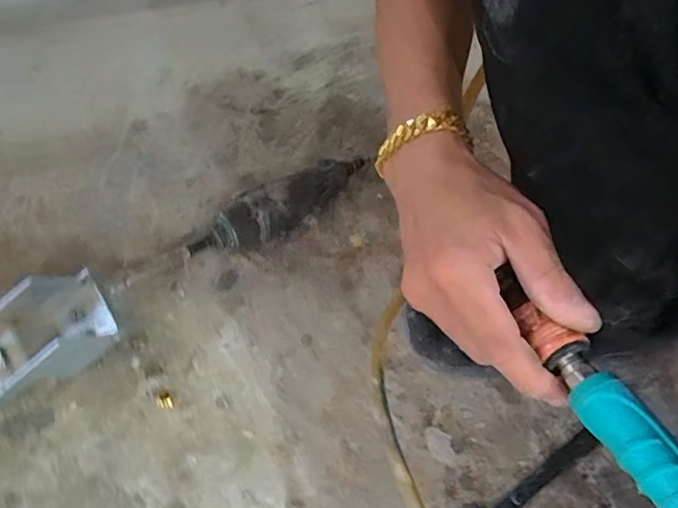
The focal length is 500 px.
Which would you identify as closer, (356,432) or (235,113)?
(356,432)

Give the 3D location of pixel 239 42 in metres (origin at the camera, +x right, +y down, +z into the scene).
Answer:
(-0.153, -0.325, 0.756)

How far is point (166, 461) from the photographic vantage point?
0.391 metres

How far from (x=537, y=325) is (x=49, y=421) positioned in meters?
0.384

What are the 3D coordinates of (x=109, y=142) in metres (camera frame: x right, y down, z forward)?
(-0.284, -0.138, 0.597)

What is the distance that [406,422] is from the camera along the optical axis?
436 millimetres

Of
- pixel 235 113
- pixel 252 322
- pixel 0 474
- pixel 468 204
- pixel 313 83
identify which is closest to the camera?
pixel 468 204

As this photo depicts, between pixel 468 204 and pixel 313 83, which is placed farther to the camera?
pixel 313 83

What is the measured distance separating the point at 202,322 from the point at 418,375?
207mm

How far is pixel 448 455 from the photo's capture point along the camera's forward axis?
0.425 m

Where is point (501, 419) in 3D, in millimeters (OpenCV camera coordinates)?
(141, 145, 448)

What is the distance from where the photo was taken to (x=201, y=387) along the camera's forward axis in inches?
17.02

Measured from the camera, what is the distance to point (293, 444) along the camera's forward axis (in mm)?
411

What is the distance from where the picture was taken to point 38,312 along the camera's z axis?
17.00 inches

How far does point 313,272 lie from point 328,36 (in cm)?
44.0

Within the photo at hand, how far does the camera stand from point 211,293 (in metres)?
0.488

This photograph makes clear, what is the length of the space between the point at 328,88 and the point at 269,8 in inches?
9.31

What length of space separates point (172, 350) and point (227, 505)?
5.58 inches

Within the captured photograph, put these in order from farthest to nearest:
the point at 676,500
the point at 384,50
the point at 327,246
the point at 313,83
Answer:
the point at 313,83 → the point at 327,246 → the point at 384,50 → the point at 676,500

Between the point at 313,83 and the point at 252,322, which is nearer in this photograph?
the point at 252,322

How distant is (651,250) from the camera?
1.061ft

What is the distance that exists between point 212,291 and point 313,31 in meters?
0.494

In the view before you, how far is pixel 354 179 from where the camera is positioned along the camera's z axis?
0.582 m
